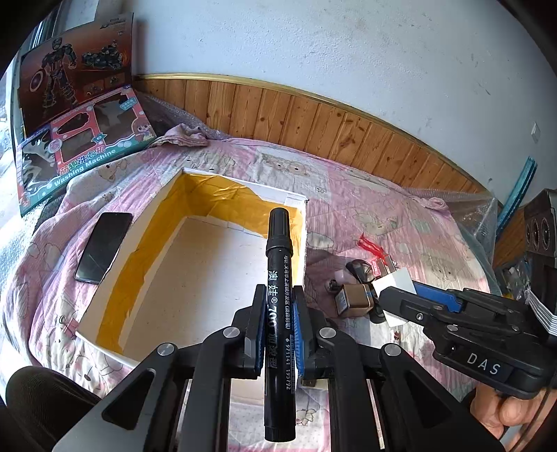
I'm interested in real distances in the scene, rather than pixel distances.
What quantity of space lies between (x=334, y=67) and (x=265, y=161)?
0.388m

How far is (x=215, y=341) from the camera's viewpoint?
7.2 cm

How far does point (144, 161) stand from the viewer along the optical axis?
0.497 meters

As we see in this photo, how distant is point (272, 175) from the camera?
0.597 metres

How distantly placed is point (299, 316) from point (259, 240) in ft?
1.102

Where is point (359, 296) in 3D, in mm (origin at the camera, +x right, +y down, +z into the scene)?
(136, 103, 331)

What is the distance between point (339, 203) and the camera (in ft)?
1.903

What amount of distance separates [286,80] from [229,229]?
50.7cm

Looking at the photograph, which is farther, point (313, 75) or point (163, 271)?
point (313, 75)

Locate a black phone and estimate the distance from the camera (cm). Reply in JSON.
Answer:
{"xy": [103, 247], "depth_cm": 31.0}

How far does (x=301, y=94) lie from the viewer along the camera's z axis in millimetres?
569

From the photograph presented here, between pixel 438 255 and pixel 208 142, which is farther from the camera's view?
pixel 208 142

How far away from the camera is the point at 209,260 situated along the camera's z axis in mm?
364

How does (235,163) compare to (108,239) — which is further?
(235,163)

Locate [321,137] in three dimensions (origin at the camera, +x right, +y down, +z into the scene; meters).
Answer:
(0.149, -0.339, 0.670)

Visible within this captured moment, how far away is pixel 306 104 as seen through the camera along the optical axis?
59.1cm

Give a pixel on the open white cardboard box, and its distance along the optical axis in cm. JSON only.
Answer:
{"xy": [153, 223], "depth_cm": 28.6}

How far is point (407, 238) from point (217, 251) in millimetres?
526

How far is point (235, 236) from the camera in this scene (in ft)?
1.352

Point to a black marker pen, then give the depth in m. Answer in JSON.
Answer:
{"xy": [277, 285], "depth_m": 0.107}
